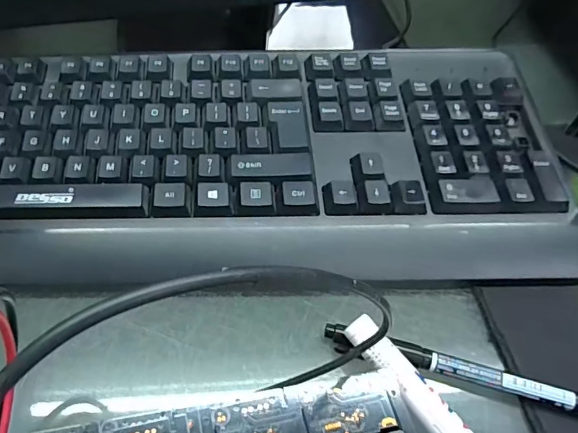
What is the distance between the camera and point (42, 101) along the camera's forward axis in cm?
27.6

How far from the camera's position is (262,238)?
26.7cm

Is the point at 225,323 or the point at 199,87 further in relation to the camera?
the point at 199,87

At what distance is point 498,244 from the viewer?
11.33 inches

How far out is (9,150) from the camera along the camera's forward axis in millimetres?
258

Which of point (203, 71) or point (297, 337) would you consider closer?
point (297, 337)

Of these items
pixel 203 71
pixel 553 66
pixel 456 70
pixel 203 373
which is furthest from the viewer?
pixel 553 66

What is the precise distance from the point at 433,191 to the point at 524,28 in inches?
9.61

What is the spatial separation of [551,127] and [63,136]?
33.7 centimetres

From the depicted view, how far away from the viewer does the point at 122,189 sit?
257 millimetres

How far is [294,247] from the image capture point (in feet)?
0.888

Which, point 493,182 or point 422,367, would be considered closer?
point 422,367

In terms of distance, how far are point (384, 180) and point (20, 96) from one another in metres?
0.230

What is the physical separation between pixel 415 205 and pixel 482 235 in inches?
1.58

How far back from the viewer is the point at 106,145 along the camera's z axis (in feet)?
0.879

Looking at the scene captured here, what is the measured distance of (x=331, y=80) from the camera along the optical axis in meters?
0.311

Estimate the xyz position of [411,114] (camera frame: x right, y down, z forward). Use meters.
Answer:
(0.074, -0.064, 0.308)

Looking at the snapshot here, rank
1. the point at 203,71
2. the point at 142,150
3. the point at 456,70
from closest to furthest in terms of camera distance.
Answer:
the point at 142,150 < the point at 203,71 < the point at 456,70

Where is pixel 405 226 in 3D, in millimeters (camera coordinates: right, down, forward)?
(63, 5, 280)

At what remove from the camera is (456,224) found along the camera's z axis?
0.931 feet

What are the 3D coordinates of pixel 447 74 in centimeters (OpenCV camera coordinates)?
(10.2, -9.5, 32.9)

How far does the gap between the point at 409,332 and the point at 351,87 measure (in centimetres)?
15.2

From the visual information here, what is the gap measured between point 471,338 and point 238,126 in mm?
174
